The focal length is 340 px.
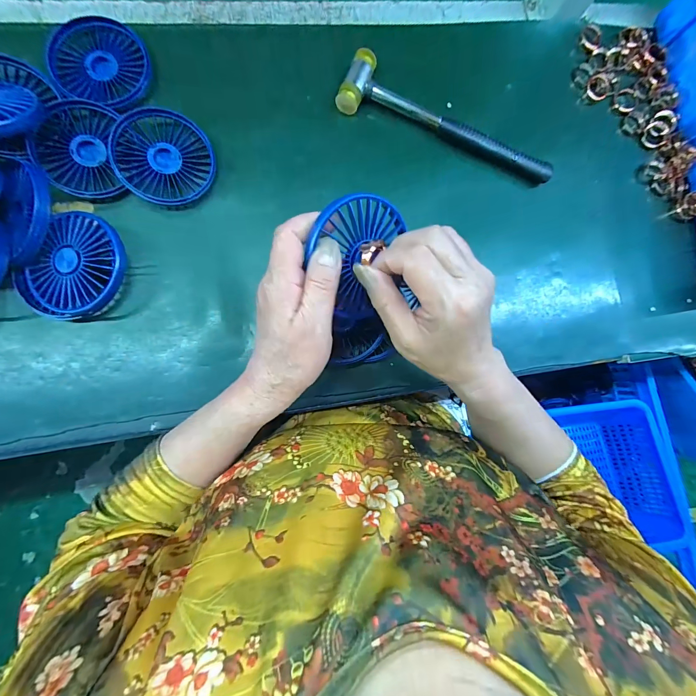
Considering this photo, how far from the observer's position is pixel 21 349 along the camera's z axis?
0.307 m

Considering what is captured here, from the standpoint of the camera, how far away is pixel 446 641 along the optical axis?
0.149 meters

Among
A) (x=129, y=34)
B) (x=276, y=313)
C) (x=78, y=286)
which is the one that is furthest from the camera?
(x=129, y=34)

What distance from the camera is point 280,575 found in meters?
0.173

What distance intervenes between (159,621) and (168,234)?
0.311 meters

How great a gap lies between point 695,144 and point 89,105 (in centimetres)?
63.6

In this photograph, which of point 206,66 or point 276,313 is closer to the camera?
point 276,313

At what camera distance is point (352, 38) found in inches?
14.33

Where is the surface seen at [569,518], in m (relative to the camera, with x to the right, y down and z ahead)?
(0.171, 0.132, 0.261)

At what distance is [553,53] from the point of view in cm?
39.0

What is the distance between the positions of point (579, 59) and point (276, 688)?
60.7cm

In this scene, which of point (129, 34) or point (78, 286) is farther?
point (129, 34)

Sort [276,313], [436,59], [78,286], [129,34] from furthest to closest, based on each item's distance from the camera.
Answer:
[436,59], [129,34], [78,286], [276,313]

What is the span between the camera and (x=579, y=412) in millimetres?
812

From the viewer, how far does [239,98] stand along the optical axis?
354 mm

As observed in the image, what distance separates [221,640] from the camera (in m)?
0.148

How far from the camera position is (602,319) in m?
0.373

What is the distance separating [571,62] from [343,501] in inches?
20.88

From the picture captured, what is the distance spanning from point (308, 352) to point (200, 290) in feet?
0.579

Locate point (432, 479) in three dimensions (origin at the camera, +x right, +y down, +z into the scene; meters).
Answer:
(0.060, 0.093, 0.238)

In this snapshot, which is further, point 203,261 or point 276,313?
point 203,261

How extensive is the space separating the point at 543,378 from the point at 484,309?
2.505 ft

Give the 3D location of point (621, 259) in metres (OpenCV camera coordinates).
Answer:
(0.311, -0.101, 0.382)
